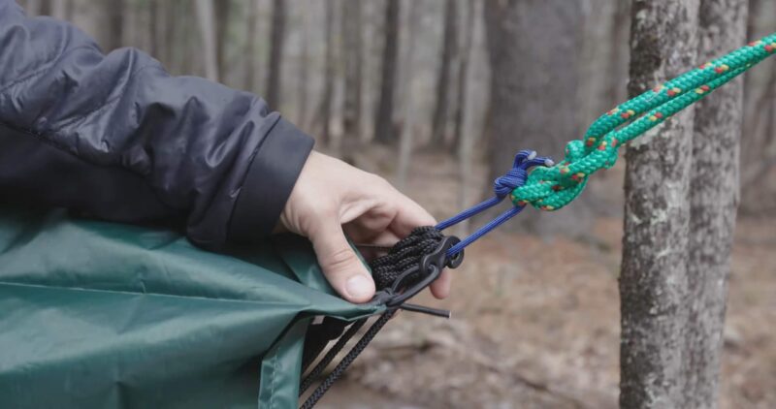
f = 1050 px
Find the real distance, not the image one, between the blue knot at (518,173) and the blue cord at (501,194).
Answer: 21 millimeters
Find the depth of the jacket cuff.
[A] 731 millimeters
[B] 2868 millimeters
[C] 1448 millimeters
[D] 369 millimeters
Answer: [A]
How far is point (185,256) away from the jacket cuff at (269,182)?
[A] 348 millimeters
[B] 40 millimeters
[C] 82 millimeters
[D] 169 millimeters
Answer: [C]
